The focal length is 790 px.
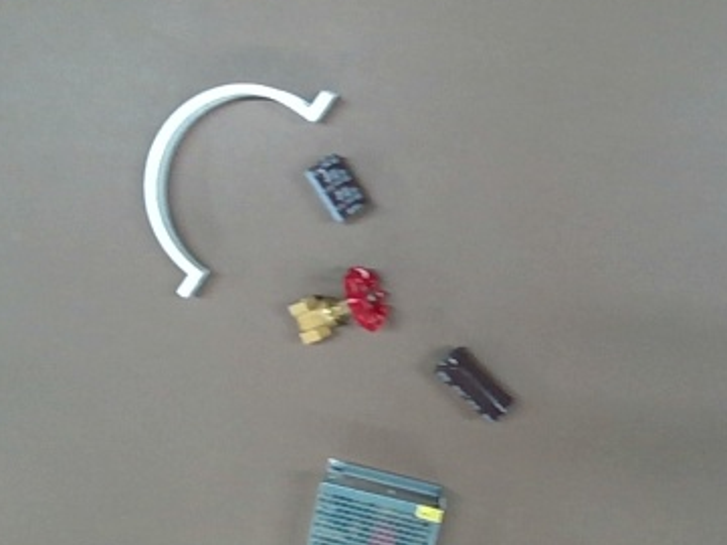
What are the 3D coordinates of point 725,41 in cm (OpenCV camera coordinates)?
(27.9, -17.8, 59.2)

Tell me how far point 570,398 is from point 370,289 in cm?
18.9

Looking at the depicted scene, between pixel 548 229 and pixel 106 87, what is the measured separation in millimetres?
373

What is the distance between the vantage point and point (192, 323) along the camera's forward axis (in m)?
0.658

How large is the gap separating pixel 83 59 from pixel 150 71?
5.5cm

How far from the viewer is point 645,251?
0.614 m

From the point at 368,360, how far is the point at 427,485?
11.7cm

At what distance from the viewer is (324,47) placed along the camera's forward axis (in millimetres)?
624

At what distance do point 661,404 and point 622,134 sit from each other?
0.724 ft

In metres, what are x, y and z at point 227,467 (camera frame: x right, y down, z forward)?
(-0.116, 0.166, 0.667)

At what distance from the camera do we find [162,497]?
2.218ft

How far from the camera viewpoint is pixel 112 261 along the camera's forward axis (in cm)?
65.9

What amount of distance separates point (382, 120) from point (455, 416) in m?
0.248

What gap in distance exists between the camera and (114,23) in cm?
63.9

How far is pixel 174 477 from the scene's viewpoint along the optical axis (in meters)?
0.673

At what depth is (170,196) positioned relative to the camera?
2.128ft

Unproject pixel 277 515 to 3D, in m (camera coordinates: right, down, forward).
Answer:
(-0.073, 0.209, 0.667)

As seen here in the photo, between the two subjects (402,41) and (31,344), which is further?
(31,344)

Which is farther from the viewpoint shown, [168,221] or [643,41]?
[168,221]

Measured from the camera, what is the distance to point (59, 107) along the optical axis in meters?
0.650

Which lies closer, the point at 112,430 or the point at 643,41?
the point at 643,41
